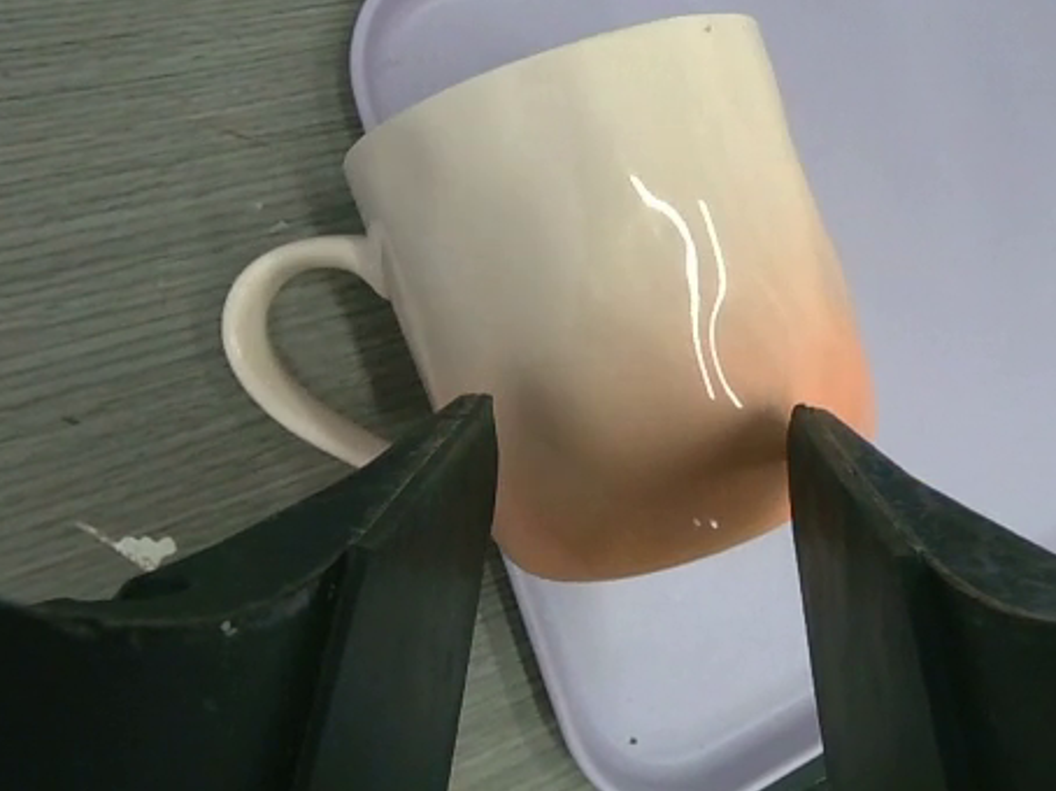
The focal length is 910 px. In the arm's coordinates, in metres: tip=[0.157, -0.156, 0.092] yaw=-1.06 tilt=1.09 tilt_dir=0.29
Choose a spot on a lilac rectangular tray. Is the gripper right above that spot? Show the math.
Lilac rectangular tray: at (1031, 143)
Spot straight below the gripper: (638, 418)
Offset right in the image ≈ 0.169 m
Offset up in the image ≈ 0.098 m
Image right, in the arm's axes = (cos(yaw), sin(yaw)) = (cos(-1.06), sin(-1.06)) = (0.489, -0.872)
Image up, in the arm's axes = (-sin(yaw), cos(yaw)) = (0.872, 0.489)
Move = offset right * image right + offset up * image up = 0.169 * (0.489, -0.872) + 0.098 * (0.872, 0.489) = (0.168, -0.099) m
Target = tip + move = (0.157, -0.156) + (0.168, -0.099) = (0.325, -0.255) m
Length of the move = sqrt(0.168^2 + (-0.099)^2) = 0.195 m
Lined up (within 0.02 m)? 0.195 >= 0.02, so no
